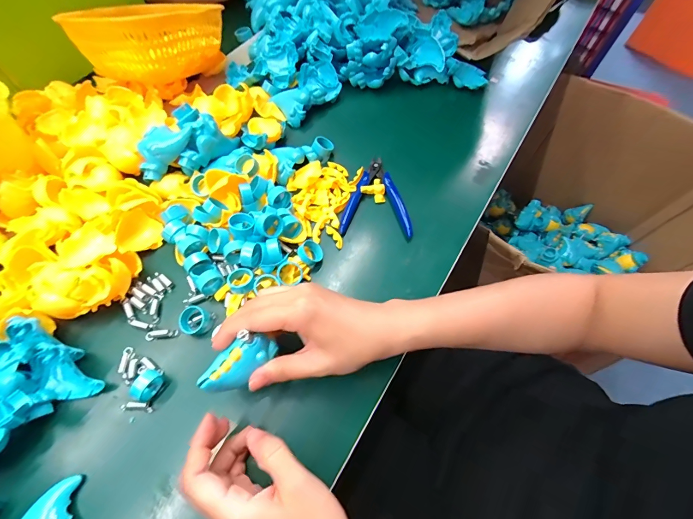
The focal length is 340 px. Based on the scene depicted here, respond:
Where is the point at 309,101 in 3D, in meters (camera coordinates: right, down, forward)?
(-0.049, -0.207, 0.450)

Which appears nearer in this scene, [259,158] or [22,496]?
[22,496]

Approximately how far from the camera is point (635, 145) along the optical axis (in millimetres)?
819

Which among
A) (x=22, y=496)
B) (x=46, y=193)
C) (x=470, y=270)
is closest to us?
(x=22, y=496)

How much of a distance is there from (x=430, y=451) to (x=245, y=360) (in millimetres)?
223

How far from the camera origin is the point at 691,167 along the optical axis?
82.9cm

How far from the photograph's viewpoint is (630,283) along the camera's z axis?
0.941 ft

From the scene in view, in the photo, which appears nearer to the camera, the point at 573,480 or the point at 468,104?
the point at 573,480

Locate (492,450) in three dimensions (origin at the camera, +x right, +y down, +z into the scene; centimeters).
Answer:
(14.6, 19.1, 34.3)

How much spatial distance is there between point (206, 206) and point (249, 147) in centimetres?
10.0

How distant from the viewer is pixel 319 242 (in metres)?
0.38

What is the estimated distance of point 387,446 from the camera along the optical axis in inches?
14.17

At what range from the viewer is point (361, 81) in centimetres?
47.9

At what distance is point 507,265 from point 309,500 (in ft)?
1.47

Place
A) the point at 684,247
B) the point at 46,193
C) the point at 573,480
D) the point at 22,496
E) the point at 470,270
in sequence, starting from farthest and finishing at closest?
the point at 684,247
the point at 470,270
the point at 46,193
the point at 573,480
the point at 22,496

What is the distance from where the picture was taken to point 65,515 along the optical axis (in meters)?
0.26

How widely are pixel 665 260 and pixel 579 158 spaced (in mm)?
322

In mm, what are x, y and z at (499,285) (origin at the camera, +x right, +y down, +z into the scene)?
(146, 24, 327)

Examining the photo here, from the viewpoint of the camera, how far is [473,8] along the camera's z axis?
0.56m

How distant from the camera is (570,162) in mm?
919

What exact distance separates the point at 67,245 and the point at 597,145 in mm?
1056

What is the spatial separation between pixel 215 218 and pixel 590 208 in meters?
0.96

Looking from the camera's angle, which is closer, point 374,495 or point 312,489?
point 312,489
